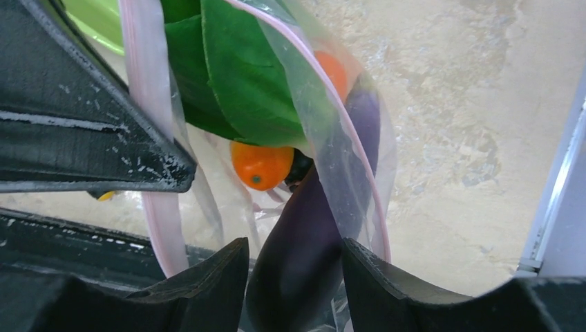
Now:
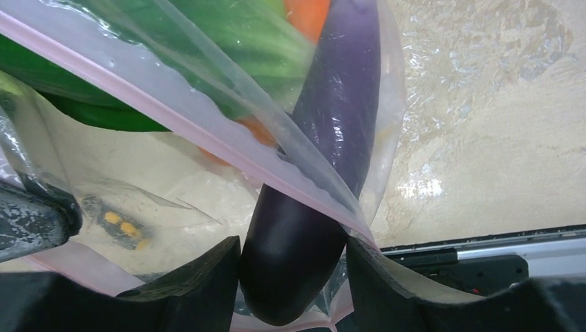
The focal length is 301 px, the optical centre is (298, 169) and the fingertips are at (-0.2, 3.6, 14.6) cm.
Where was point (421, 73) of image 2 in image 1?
[400, 150]
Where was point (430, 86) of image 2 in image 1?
[403, 162]
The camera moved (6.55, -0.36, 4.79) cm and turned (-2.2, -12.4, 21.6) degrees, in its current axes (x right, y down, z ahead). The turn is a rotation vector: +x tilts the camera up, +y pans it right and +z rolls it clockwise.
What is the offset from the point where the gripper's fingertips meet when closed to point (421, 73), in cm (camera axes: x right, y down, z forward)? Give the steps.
In image 1: (400, 150)
Lens distortion: small
With the camera's turn undone = (400, 150) rotated by (2.2, 12.4, -21.6) degrees = (460, 83)
Parallax in x = 460 - 421 = 39 px
Pixels from centre = 460 - 298 = 162 px
Depth = (focal length · move right - pixels from centre · move ahead) / parallax = (301 · 6.55 - 162 · 4.79) / 39 = (1971.55 - 775.98) / 39 = 1195.57 / 39 = 30.7 cm
Right of the camera ≈ 12.7 cm
Down from the camera ≈ -9.9 cm
From the fingertips = (right, down, depth) - fingertips = (12.7, -9.9, 30.7) - (-0.2, 3.6, 14.6) = (12.9, -13.5, 16.1) cm
Between the fingers? no
